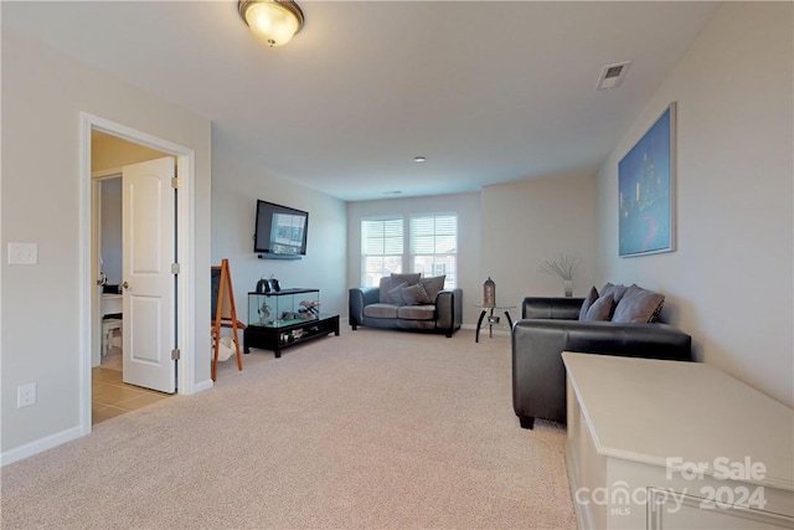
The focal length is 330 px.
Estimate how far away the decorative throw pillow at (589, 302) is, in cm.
313.0
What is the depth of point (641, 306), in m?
2.059
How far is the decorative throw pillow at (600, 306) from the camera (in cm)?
254.7
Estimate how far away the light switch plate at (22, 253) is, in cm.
188.2
